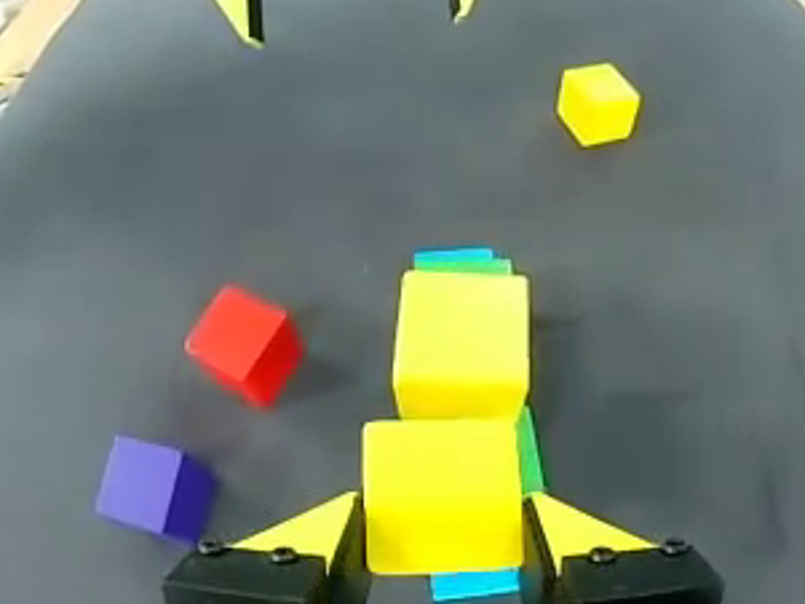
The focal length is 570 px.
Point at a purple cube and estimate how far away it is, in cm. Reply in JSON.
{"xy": [159, 490], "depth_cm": 16.0}
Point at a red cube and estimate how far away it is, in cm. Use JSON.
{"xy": [247, 343], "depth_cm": 19.1}
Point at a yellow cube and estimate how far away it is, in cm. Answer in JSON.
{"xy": [442, 490], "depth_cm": 10.0}
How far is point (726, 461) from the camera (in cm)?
20.0
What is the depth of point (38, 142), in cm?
29.3
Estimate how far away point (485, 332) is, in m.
0.128
